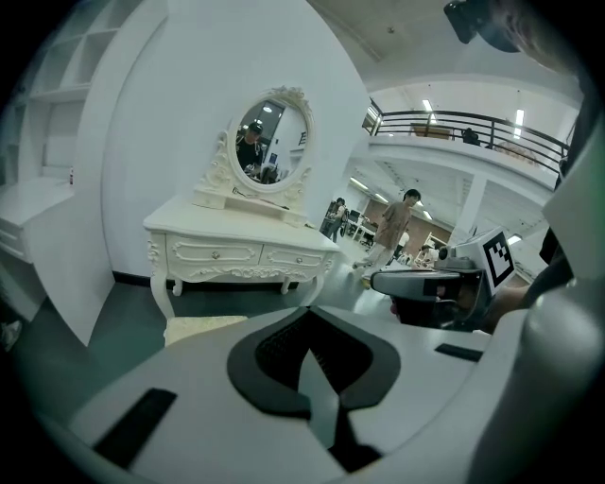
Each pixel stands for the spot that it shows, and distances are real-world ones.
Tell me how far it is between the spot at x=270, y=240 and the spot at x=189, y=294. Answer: They're about 89.0 cm apart.
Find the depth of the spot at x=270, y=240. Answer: Somewhere near 61.6 cm.
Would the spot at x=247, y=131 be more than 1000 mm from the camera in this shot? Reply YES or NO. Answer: NO
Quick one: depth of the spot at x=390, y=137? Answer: Roughly 206.5 cm.
